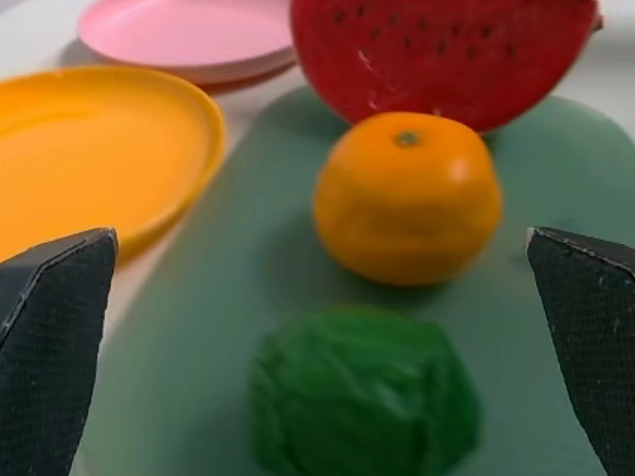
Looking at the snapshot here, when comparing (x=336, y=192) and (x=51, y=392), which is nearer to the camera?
(x=51, y=392)

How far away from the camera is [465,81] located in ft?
0.985

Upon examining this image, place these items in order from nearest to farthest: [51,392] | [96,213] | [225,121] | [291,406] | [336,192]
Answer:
1. [51,392]
2. [291,406]
3. [336,192]
4. [96,213]
5. [225,121]

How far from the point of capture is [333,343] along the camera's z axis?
156 millimetres

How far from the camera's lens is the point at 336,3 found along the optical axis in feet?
1.026

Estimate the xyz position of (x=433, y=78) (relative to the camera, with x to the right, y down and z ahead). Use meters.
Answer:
(0.059, -0.082, 0.305)

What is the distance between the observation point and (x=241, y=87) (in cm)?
38.6

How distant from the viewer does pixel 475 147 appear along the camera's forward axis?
8.68 inches

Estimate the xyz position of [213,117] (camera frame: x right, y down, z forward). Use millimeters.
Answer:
(-59, -68, 329)

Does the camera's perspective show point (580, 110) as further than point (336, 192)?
Yes

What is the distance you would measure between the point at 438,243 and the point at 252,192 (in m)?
0.110

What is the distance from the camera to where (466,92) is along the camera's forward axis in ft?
0.987

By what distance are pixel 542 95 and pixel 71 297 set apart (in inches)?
10.34

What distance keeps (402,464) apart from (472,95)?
0.206 meters

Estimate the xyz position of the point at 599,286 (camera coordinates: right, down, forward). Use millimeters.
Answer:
(38, 6, 83)

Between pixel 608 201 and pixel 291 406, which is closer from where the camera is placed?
pixel 291 406

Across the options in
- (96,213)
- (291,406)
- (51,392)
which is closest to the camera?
(51,392)

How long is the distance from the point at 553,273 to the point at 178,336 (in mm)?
157

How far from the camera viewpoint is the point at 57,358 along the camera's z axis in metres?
0.074

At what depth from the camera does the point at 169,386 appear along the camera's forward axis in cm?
20.3

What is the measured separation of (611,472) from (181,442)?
0.444ft

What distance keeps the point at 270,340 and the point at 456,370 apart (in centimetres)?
4.9

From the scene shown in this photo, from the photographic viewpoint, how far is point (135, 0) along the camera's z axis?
511 millimetres
